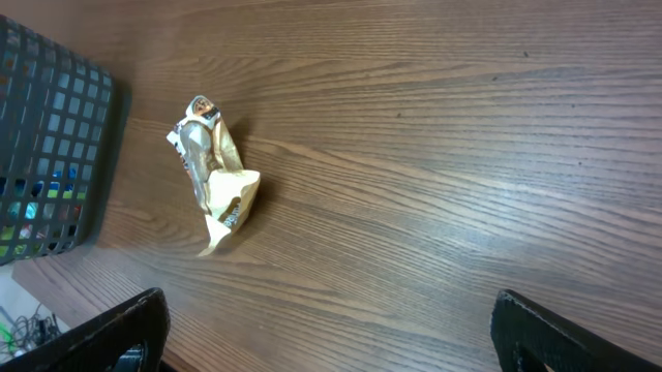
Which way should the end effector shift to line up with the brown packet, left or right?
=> left
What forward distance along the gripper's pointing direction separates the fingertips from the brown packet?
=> 11.8 inches
